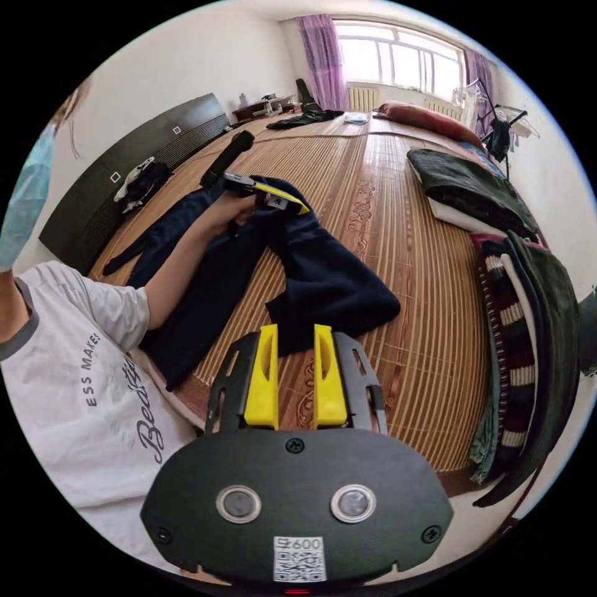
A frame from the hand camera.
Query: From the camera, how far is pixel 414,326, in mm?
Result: 229 mm
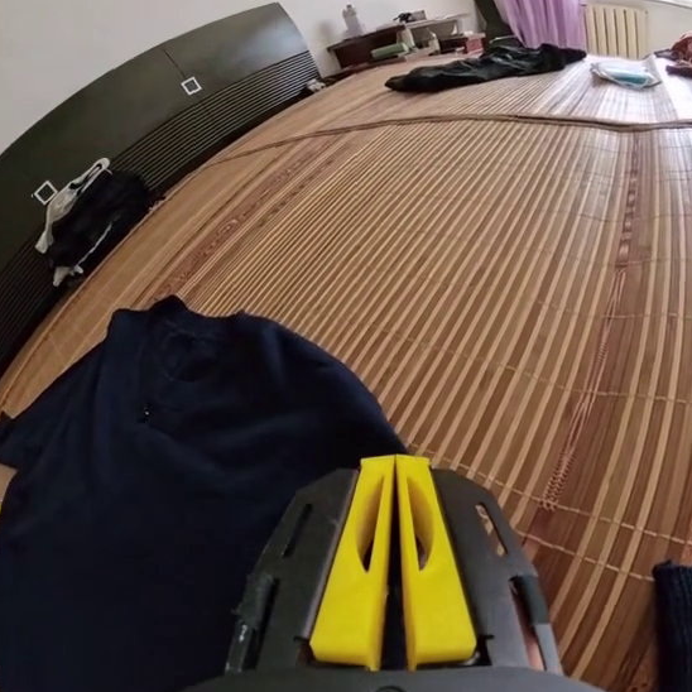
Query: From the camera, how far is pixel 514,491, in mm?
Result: 166 mm
